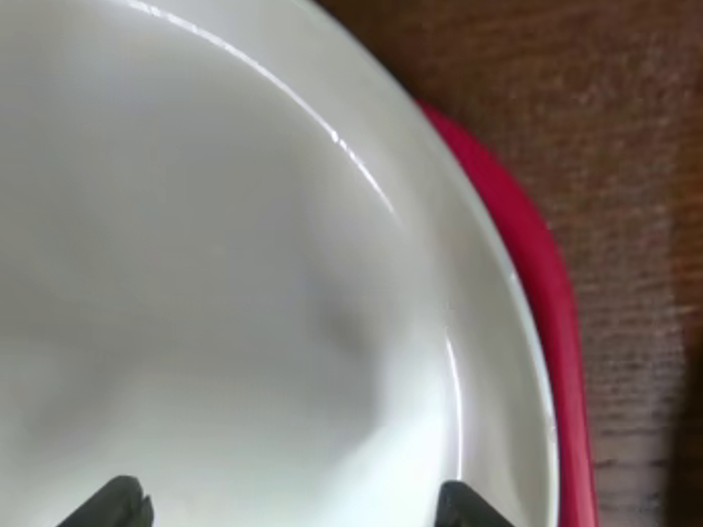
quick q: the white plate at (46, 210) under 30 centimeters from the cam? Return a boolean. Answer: true
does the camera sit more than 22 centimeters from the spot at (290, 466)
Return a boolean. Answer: false
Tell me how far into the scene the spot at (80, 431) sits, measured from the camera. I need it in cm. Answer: 12.3 centimeters
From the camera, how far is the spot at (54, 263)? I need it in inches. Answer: 4.7 inches
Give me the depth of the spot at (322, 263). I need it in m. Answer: 0.115 meters
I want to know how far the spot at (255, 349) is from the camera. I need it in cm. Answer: 11.9 centimeters
